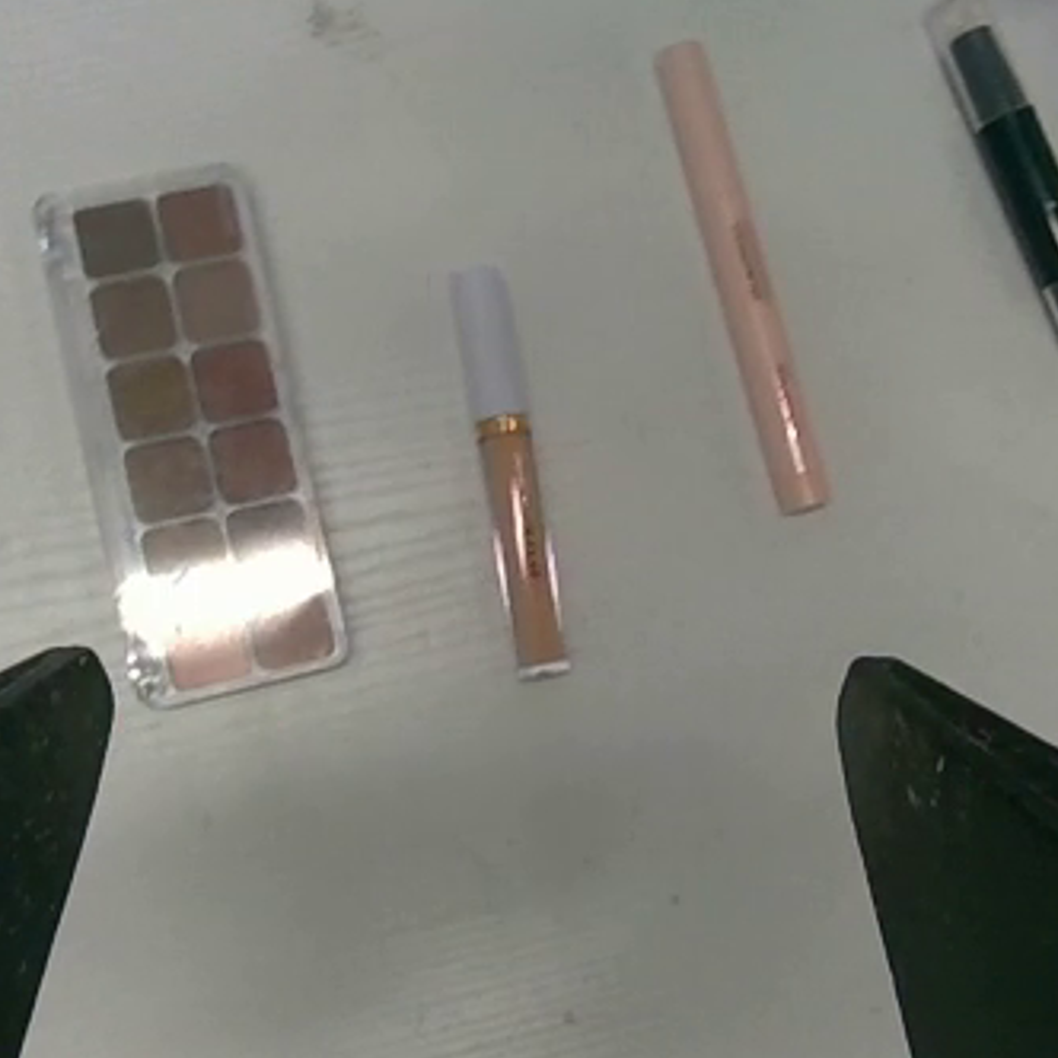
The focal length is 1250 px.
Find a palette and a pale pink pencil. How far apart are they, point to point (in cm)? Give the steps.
Palette: at (160, 269), depth ~ 31.4 cm
Pale pink pencil: at (728, 221), depth ~ 33.5 cm
Offset in the image plane ~ 14.8 cm
Depth offset = 33.5 - 31.4 = 2.1 cm
Distance = sqrt(offset in the image plane**2 + depth offset**2) = sqrt(14.8**2 + 2.1**2) = 14.9 cm
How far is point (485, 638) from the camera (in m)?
0.32
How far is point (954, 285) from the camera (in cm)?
34.7
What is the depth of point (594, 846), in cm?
31.5
